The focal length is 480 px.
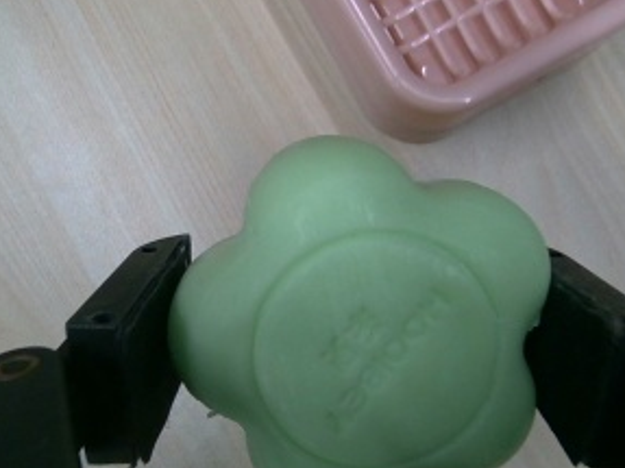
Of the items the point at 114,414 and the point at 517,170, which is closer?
the point at 114,414

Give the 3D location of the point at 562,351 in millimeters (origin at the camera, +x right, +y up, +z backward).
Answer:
(40, -19, -77)

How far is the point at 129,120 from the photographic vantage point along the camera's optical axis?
0.526ft

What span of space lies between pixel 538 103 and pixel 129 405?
154mm

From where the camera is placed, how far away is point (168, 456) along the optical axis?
0.527 ft

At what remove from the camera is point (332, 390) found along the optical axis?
0.071m

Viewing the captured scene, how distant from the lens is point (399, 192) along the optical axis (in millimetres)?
73

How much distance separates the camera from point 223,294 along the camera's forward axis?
2.84 inches

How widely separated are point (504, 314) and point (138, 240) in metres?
0.123

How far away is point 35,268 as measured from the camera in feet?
0.525

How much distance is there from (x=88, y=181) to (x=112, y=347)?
112 mm

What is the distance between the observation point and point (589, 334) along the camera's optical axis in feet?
0.233

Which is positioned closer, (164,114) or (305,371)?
(305,371)

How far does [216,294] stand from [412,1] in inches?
4.64

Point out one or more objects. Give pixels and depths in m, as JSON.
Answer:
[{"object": "pale green flower-shaped soap bar", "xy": [358, 329], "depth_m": 0.069}, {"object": "grid", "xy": [475, 20], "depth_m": 0.144}]

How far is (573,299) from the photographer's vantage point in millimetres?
75

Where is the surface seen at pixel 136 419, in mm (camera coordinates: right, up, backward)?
(-26, -27, -69)

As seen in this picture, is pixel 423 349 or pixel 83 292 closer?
pixel 423 349
